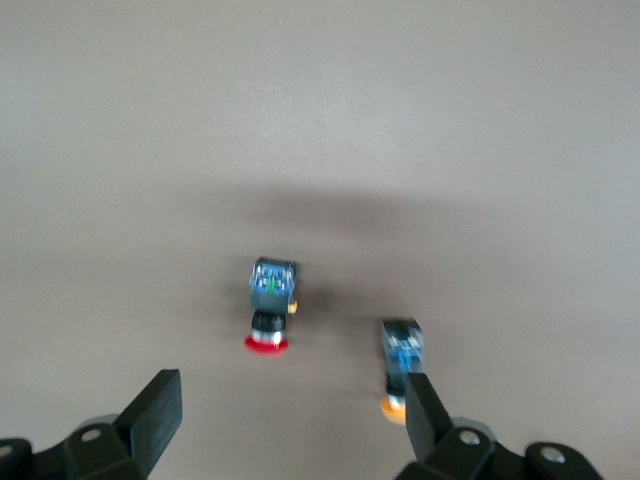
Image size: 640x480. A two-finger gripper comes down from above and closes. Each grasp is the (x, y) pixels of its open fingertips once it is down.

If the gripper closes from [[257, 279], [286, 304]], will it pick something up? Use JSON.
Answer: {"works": false, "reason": "too_narrow"}

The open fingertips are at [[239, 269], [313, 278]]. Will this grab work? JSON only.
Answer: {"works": true}

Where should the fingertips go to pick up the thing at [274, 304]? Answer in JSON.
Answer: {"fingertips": [[242, 297], [307, 308]]}

